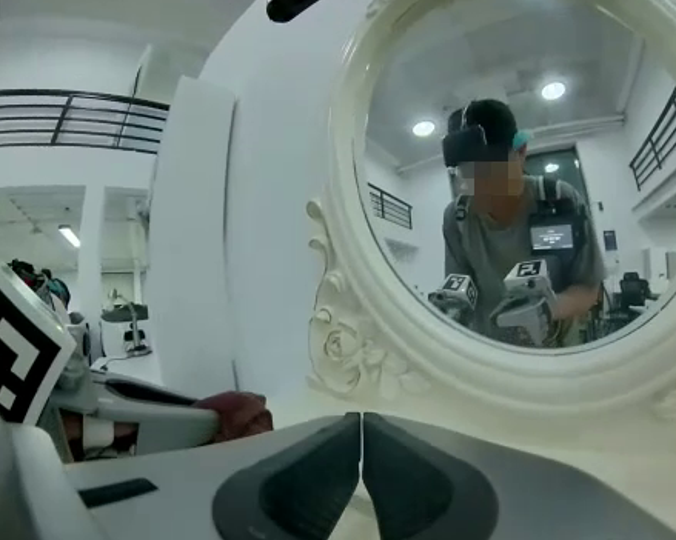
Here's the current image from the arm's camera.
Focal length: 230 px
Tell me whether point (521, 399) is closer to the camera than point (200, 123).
Yes.
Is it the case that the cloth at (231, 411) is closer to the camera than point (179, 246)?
Yes.
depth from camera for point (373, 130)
35.3 centimeters.
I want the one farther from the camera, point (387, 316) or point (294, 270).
Point (294, 270).
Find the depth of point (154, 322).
62.1 centimeters.
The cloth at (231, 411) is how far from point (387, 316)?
18.8 centimeters.
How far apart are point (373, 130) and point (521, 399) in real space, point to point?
41.1 centimeters.
